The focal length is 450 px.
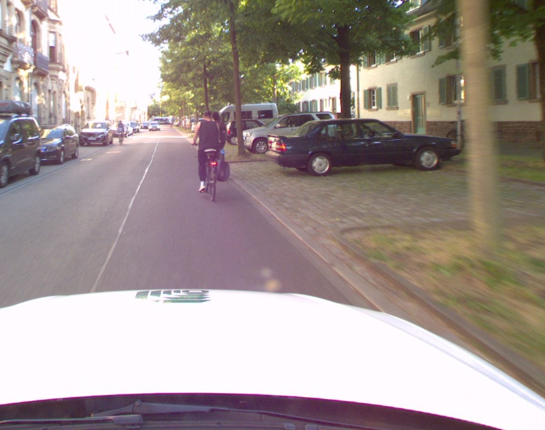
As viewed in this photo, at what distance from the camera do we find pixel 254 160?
16.3 meters

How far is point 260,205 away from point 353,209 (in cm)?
156

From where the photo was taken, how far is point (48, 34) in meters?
25.6

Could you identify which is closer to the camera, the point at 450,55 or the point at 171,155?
the point at 450,55

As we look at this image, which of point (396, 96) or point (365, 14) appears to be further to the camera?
point (396, 96)

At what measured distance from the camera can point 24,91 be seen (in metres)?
21.7

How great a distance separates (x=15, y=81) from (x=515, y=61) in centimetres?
2235

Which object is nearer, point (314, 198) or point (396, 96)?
point (314, 198)

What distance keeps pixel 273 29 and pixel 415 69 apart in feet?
41.2

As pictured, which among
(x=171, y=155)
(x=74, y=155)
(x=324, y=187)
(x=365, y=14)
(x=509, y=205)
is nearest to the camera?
(x=509, y=205)

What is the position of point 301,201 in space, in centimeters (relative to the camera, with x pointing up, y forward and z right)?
(28, 875, 44)

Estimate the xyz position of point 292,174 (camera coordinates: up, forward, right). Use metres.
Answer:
(1.07, 12.33, 0.43)

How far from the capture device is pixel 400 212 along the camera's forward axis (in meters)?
7.66

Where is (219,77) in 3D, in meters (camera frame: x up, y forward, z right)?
(8.46, 27.43, -3.33)

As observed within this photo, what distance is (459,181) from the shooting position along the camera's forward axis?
35.1 feet

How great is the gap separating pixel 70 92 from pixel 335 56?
21277mm

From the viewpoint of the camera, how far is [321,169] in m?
12.2

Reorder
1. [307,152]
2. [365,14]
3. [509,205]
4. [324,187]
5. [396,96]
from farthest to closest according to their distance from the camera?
[396,96]
[365,14]
[307,152]
[324,187]
[509,205]

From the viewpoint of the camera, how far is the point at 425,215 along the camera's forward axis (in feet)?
24.5

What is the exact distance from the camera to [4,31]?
17.2 m

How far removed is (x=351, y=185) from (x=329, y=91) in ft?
123

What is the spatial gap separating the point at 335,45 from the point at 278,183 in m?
13.7

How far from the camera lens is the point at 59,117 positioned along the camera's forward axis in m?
29.2
